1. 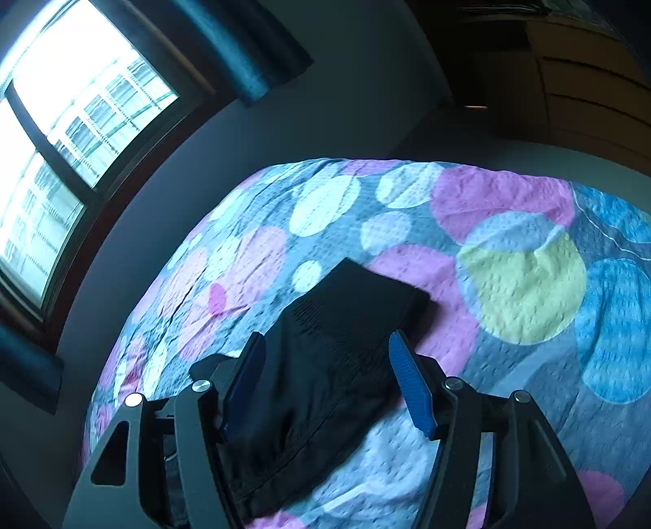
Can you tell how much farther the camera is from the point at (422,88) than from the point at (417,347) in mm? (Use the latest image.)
934
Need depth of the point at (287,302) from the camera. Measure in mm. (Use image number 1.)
245
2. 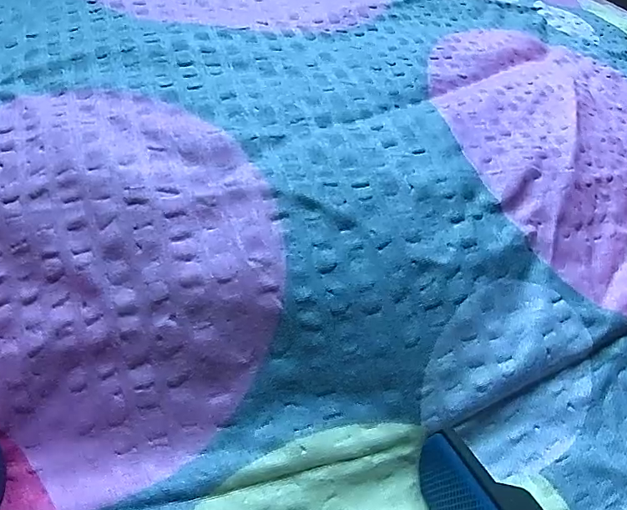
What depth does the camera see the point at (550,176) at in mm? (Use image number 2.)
516
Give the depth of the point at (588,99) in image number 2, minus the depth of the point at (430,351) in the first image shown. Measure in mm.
488
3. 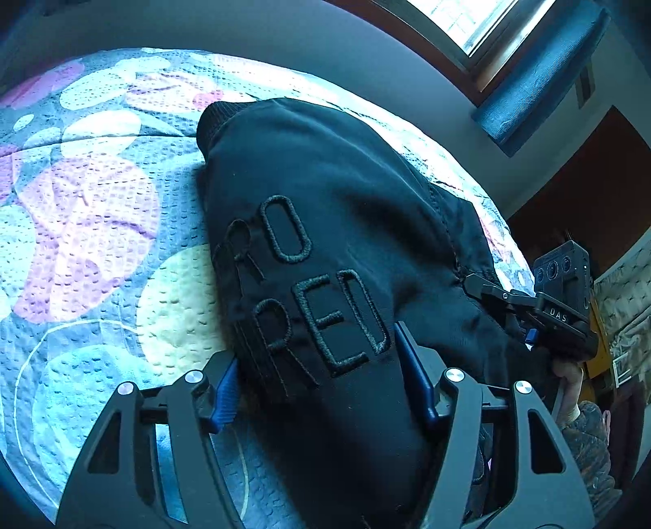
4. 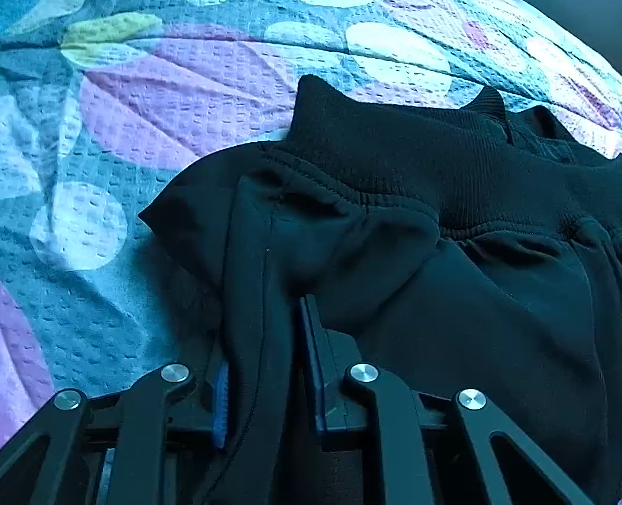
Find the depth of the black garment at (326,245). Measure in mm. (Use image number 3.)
101
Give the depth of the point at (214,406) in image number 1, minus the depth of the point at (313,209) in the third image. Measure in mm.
-38
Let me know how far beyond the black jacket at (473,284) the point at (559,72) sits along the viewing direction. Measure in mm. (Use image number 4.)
189
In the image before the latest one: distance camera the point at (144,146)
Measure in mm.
144
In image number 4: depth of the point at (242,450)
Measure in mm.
90
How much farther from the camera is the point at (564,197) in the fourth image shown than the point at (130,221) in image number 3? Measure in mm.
84
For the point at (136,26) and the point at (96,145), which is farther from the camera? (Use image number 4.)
point at (136,26)
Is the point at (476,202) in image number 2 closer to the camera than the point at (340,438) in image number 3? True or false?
false
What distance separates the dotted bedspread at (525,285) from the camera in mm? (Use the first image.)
124
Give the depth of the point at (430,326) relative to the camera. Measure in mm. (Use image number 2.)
409
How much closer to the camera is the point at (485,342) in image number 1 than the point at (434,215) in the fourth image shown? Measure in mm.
30
